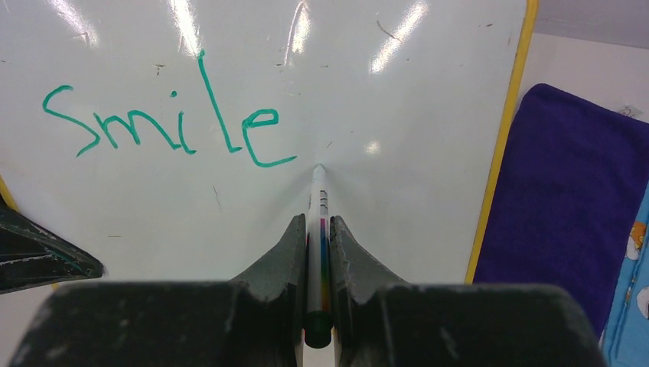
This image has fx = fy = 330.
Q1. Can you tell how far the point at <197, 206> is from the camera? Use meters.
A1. 0.232

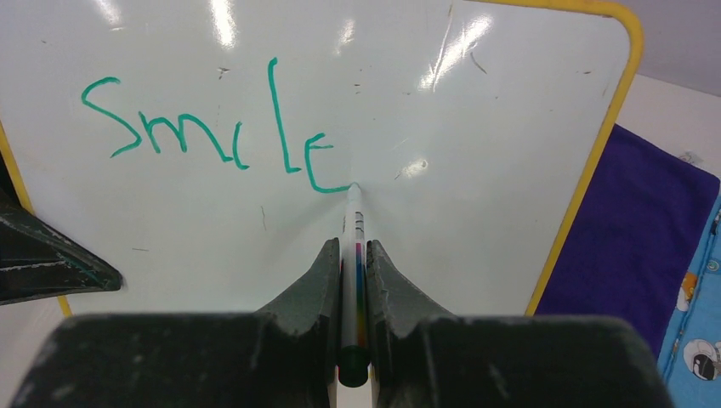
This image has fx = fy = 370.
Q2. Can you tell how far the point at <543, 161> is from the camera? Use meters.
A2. 0.208

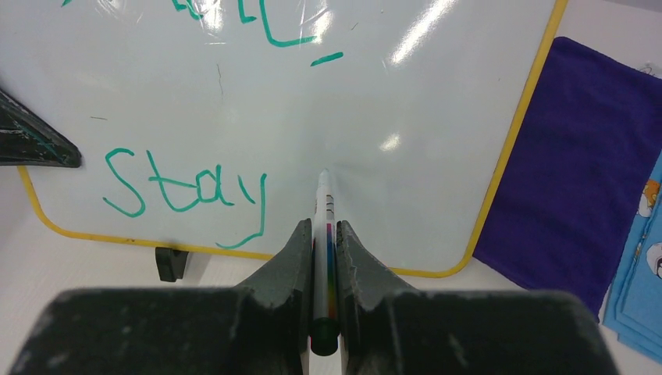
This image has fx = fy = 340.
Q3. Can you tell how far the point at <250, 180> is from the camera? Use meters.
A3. 0.248

